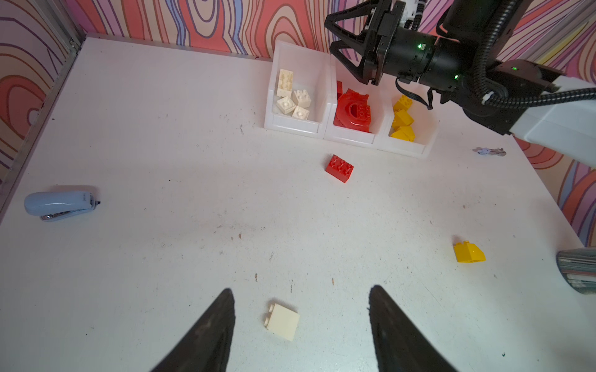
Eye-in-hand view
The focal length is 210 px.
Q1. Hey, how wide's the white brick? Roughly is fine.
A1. Roughly 45 millimetres.

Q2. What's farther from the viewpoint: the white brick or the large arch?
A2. The large arch.

